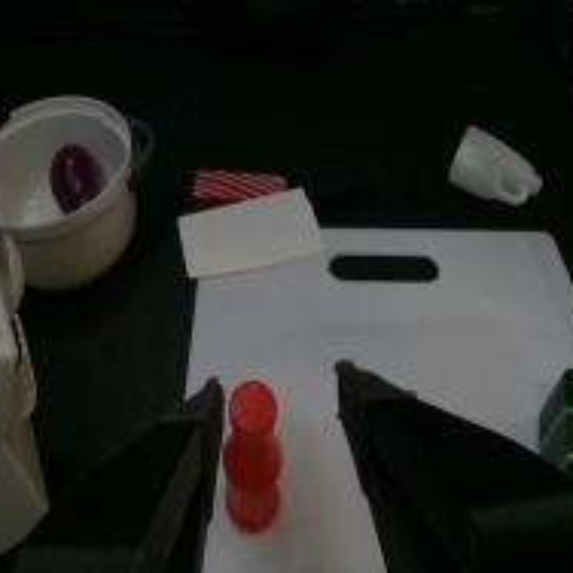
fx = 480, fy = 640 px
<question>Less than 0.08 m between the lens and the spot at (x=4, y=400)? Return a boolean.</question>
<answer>false</answer>
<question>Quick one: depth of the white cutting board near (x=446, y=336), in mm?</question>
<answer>323 mm</answer>
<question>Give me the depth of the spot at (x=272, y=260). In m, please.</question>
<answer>0.356 m</answer>
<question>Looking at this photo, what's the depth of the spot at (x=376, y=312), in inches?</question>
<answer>13.1 in</answer>
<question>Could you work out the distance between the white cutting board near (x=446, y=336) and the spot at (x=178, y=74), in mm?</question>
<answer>335 mm</answer>
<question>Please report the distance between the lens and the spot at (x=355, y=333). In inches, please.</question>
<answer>12.7 in</answer>
